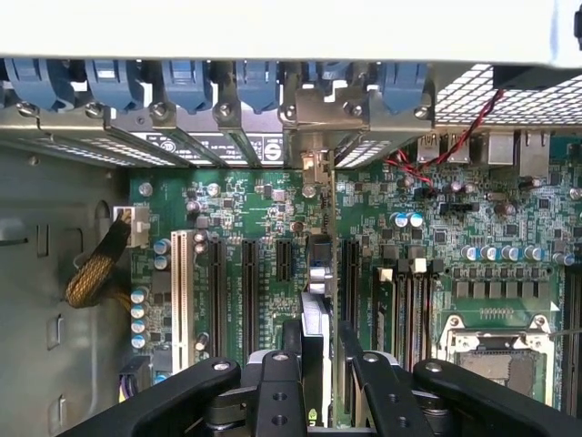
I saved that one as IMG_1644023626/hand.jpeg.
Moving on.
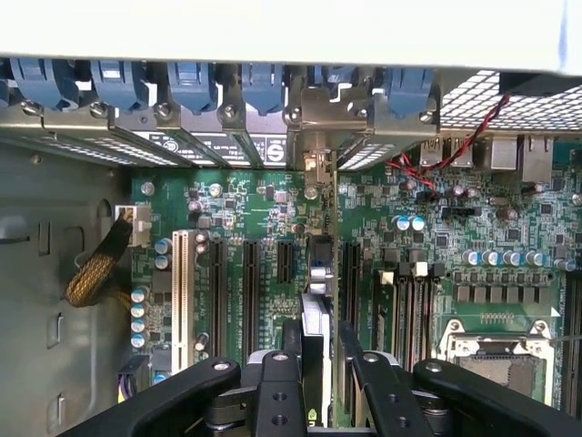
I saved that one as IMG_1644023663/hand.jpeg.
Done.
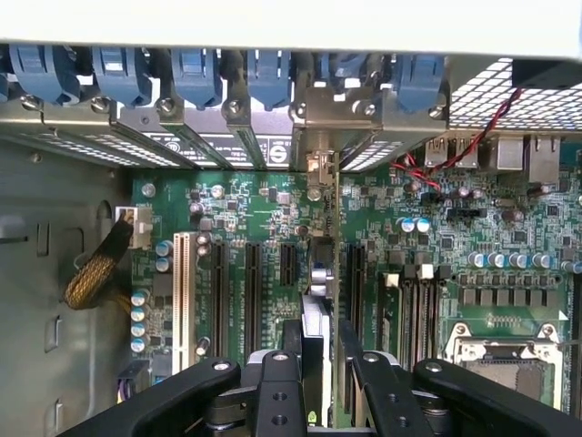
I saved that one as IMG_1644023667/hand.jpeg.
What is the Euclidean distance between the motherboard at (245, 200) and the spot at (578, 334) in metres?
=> approx. 0.224 meters
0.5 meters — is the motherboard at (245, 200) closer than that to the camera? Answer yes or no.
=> yes
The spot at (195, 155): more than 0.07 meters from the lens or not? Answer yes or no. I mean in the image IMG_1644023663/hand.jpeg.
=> yes
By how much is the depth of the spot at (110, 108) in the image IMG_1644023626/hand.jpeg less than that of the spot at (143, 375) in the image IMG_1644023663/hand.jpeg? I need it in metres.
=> 0.098 meters
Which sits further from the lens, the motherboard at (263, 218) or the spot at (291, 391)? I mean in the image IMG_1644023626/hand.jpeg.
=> the motherboard at (263, 218)
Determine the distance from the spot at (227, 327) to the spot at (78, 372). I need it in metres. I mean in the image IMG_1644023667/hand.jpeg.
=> approx. 0.080 meters
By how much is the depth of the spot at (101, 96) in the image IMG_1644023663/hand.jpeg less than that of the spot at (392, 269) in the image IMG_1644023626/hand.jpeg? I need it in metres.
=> 0.106 meters
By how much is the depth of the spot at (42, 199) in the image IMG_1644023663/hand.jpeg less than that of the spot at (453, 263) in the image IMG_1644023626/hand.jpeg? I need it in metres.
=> 0.074 meters
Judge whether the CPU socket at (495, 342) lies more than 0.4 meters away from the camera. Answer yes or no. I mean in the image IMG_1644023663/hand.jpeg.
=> no
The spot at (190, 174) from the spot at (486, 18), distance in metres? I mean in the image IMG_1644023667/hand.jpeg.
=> approx. 0.179 meters
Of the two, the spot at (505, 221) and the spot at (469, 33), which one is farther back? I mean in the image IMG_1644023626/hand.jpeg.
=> the spot at (505, 221)
